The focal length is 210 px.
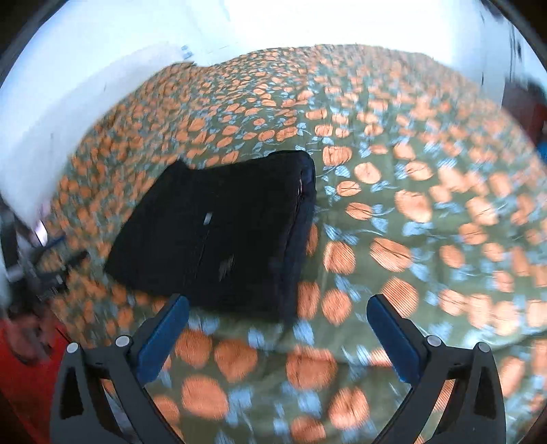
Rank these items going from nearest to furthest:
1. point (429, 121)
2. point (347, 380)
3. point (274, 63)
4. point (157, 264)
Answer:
point (347, 380) → point (157, 264) → point (429, 121) → point (274, 63)

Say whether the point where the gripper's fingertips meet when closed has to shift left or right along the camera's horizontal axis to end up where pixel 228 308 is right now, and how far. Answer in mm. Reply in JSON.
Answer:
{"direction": "left", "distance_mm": 50}

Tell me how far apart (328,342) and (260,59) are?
1.44m

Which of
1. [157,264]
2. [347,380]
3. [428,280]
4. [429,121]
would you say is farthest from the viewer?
[429,121]

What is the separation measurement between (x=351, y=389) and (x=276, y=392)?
2.63 inches

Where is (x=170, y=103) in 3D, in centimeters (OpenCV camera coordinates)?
(-55.3, -68.5, 84.6)

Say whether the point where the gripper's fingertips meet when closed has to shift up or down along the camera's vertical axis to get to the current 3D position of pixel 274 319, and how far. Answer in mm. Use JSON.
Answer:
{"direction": "down", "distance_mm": 44}

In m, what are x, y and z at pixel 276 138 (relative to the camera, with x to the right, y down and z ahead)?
(0.001, -0.180, 0.368)

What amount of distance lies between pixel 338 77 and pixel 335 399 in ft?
2.45

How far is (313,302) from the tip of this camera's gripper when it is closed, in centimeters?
7.9

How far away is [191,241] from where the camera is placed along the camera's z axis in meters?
0.26

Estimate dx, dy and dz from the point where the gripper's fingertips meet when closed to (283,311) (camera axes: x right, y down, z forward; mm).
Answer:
(6, 36, 60)

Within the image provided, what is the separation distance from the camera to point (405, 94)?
0.37 meters

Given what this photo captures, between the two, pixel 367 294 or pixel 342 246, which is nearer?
pixel 367 294

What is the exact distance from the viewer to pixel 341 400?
133 millimetres

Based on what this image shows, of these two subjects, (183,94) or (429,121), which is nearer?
(429,121)

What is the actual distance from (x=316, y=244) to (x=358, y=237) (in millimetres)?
47

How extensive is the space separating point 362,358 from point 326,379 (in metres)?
0.04

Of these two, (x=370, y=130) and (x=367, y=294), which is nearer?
(x=367, y=294)

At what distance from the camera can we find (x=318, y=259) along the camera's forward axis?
0.718ft

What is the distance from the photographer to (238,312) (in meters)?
0.20

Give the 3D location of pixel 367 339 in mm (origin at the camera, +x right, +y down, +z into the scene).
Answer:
(82, 94, 160)

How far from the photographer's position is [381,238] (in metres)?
0.21

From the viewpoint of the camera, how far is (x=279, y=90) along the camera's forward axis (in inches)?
21.05

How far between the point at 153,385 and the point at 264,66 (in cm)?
125.7

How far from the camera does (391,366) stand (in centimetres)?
14.1

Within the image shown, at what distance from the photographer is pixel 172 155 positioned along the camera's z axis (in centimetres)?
48.6
